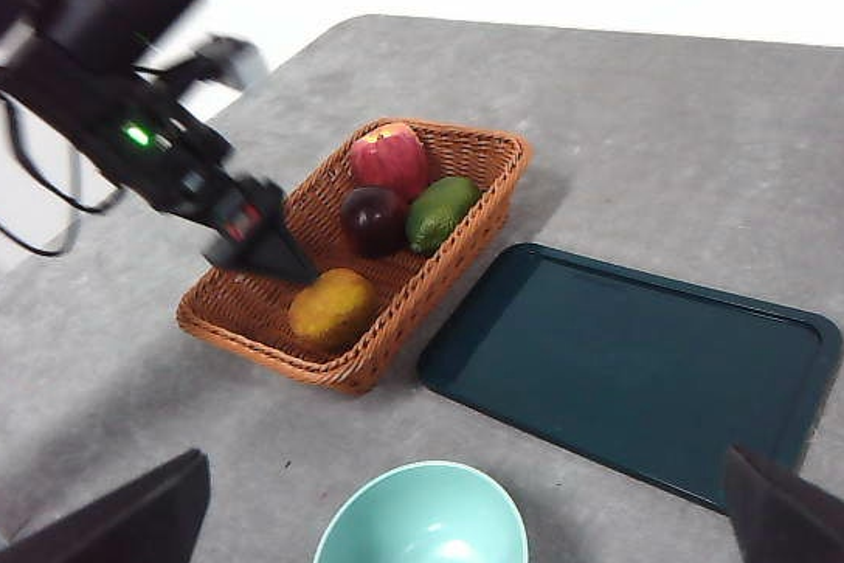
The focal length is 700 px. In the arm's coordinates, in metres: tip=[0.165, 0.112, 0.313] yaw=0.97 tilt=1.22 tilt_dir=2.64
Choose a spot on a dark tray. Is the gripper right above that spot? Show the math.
Dark tray: pixel (644, 373)
Going straight down, the gripper lands: below the picture
Offset right in the picture ~ 0.052 m
Offset up in the picture ~ 0.256 m
Picture right, in the arm's axes = (cos(yaw), sin(yaw)) = (cos(0.97), sin(0.97)) = (0.565, 0.825)
Picture up, in the arm's axes = (-sin(yaw), cos(yaw)) = (-0.825, 0.565)
Move = offset right * picture right + offset up * picture up = 0.052 * (0.565, 0.825) + 0.256 * (-0.825, 0.565) = (-0.182, 0.188) m
New position = tip + move = (0.165, 0.112) + (-0.182, 0.188) = (-0.017, 0.300) m
Distance to move = sqrt((-0.182)**2 + 0.188**2) = 0.262 m
Lined up (within 0.02 m)? 0.262 >= 0.02, so no
